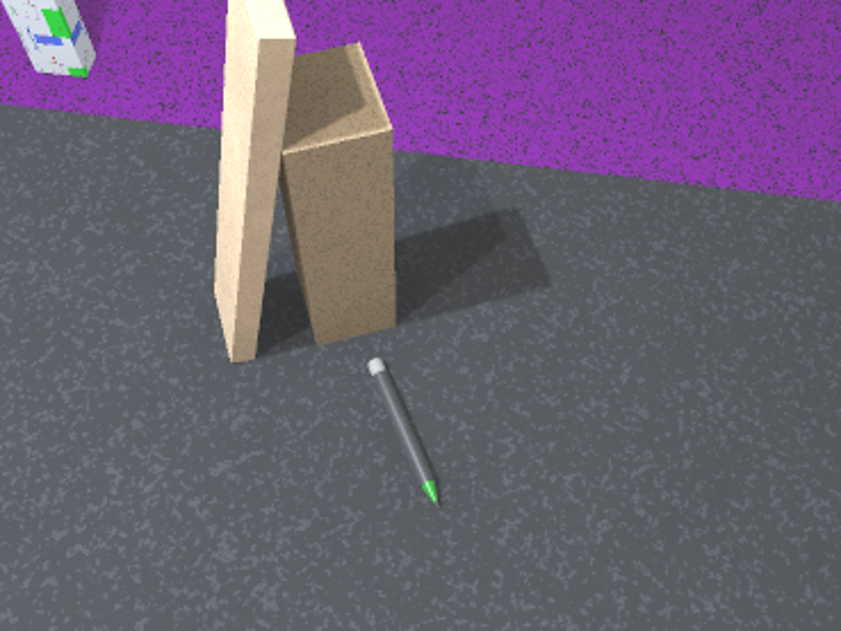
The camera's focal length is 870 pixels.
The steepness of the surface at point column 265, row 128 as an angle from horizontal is 90°.
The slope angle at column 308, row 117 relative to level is 0°.
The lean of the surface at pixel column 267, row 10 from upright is 78°.
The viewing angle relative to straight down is 31°.
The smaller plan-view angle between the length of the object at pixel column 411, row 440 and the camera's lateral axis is 67°.
